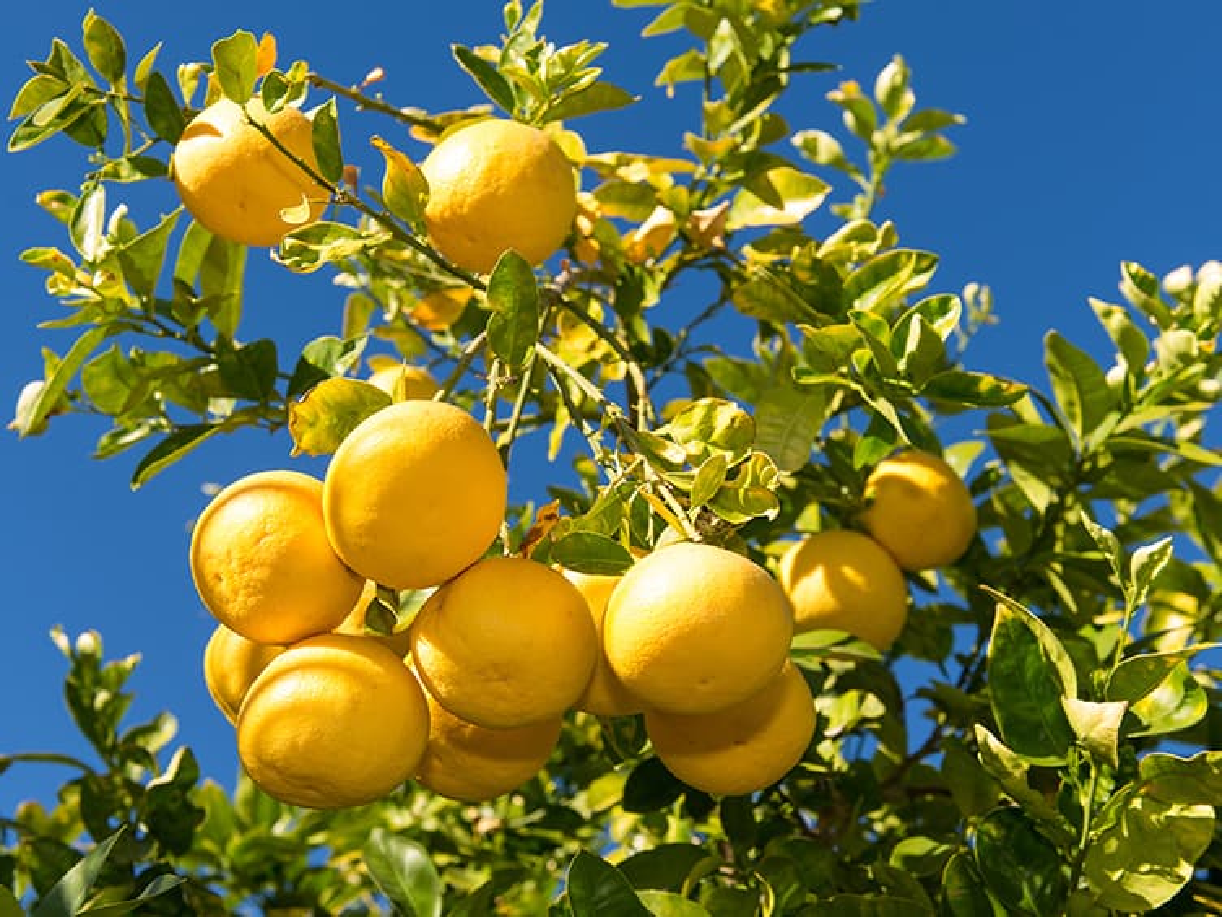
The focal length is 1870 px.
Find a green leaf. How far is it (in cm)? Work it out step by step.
Location: (1029, 685)
Edge pixels: (1013, 604), (1048, 764)
Apparent span = √((1048 - 1013)² + (764 - 604)²) = 164 px
True span ≈ 9.0 cm
Distance from the camera = focal length · true span / apparent span = 1870 · 9.0 / 164 = 102.6 cm
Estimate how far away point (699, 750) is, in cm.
100.3
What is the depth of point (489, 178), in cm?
103.2
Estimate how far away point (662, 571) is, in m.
0.90
